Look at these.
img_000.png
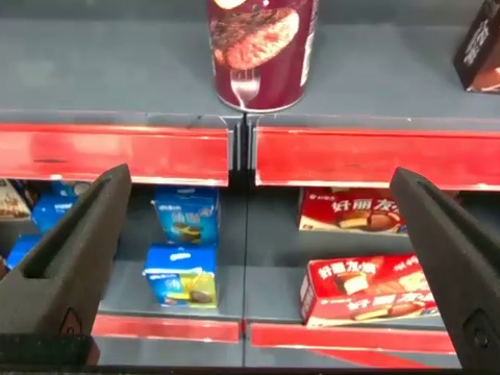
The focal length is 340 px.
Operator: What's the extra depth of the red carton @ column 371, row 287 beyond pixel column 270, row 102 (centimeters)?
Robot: ~23.8 cm
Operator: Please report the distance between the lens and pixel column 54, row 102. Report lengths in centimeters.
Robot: ~23.6 cm
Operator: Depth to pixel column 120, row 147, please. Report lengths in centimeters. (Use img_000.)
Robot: ~23.2 cm
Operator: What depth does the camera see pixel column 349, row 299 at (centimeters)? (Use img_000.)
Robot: ~46.0 cm
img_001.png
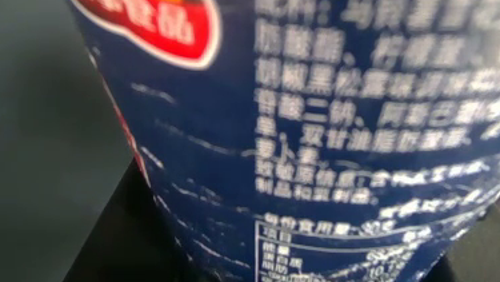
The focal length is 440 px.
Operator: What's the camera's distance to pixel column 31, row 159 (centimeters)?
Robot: ~23.7 cm
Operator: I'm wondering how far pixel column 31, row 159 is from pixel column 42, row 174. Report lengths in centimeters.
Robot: ~1.2 cm
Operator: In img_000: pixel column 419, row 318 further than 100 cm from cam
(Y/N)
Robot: N
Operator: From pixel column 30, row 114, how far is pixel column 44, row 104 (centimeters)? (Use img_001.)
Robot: ~1.0 cm
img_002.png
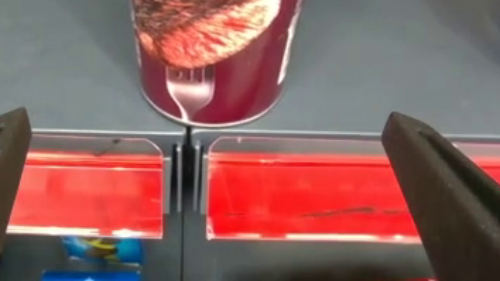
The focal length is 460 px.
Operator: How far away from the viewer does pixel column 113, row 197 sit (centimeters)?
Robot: ~19.3 cm
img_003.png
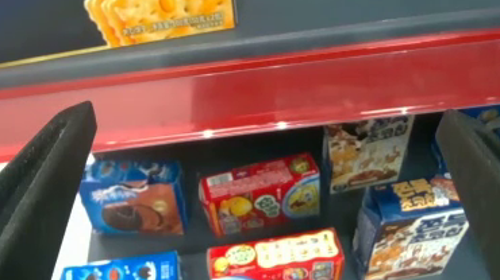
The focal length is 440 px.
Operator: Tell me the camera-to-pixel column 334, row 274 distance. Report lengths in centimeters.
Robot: ~48.8 cm
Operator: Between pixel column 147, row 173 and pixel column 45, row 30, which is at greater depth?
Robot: pixel column 147, row 173
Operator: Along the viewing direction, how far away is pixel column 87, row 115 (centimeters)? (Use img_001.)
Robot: ~25.5 cm
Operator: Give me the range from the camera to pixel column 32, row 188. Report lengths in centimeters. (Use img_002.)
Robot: ~18.7 cm
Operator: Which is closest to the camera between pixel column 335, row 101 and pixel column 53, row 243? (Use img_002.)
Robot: pixel column 335, row 101
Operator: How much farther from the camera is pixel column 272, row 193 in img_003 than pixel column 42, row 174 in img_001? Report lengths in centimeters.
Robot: 30.0 cm
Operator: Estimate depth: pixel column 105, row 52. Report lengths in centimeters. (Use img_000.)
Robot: ~28.0 cm
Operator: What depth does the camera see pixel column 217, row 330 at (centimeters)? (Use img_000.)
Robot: ~55.1 cm
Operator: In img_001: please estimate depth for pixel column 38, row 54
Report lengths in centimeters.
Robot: ~26.3 cm
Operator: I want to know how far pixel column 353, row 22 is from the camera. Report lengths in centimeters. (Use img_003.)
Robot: ~23.4 cm
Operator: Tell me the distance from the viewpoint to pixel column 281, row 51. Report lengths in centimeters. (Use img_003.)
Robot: ~22.9 cm
